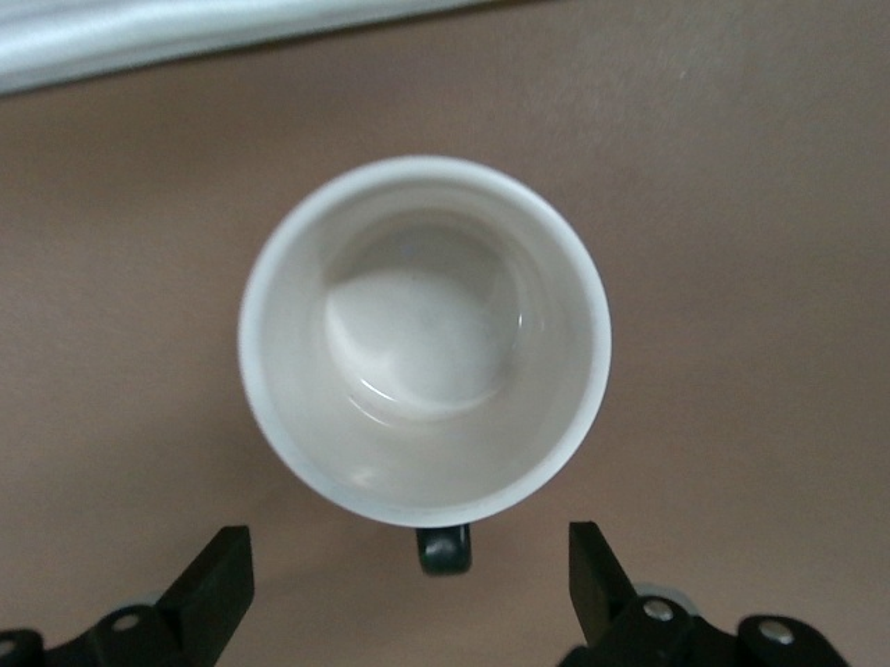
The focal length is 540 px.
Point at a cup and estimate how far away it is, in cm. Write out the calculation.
Location: (424, 332)
Opposite edges: (274, 231), (575, 451)
Size in the image = √((575 - 274)² + (451 - 231)²) = 373 px
Physical size ≈ 14.3 cm
Depth = focal length × physical size / size in the image = 540 × 14.3 / 373 = 20.7 cm
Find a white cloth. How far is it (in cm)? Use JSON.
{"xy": [53, 40], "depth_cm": 19.8}
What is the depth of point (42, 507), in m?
0.228
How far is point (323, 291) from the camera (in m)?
0.212
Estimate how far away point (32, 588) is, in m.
0.232
